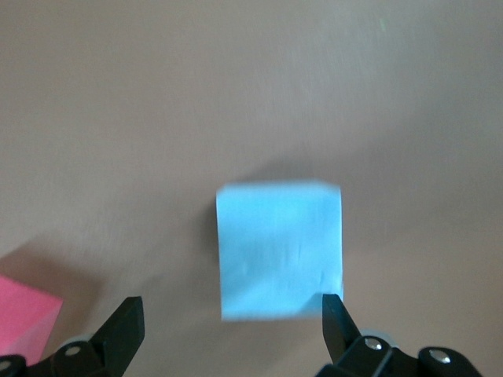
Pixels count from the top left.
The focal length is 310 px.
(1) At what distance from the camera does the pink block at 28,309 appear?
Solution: 19.7 cm.
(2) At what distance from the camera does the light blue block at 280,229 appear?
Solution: 14.4 cm.
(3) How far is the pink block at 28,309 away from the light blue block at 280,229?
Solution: 17.9 cm.
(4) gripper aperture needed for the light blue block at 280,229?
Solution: 5.9 cm.
